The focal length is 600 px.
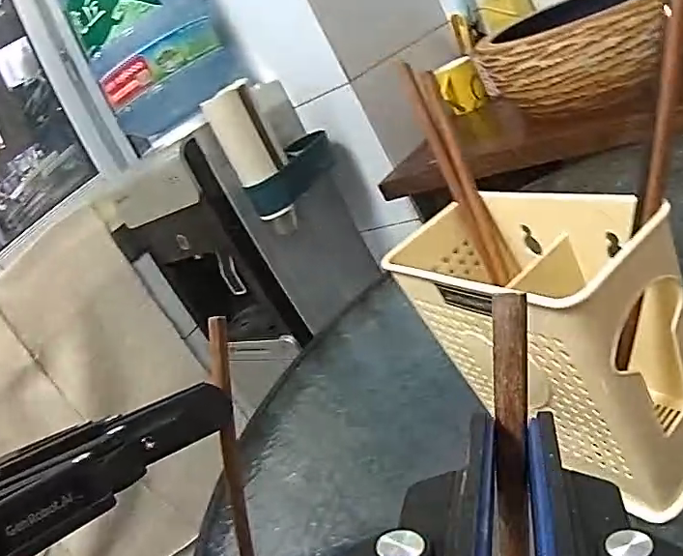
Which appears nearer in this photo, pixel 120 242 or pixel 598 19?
pixel 598 19

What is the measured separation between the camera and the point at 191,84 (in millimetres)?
1065

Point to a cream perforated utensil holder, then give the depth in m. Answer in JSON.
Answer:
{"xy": [585, 328], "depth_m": 0.203}

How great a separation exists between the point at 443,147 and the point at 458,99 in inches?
36.91

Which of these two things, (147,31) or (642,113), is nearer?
(642,113)

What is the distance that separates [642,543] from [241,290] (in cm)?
112.6

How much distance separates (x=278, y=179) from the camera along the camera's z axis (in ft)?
3.355

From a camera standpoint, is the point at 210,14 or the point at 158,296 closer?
the point at 210,14

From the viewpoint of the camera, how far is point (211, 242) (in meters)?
1.105

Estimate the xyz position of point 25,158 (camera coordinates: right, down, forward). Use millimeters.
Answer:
(-736, -257, 1197)

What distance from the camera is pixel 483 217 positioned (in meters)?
0.328

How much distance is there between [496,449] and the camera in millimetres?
117

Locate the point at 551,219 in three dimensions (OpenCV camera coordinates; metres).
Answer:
(0.106, -0.030, 0.289)

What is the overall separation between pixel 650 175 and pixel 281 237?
3.142ft

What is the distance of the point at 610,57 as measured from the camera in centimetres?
74.7

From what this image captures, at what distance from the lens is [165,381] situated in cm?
129.5

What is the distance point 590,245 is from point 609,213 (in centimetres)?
2.5

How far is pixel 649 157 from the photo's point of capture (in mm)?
207
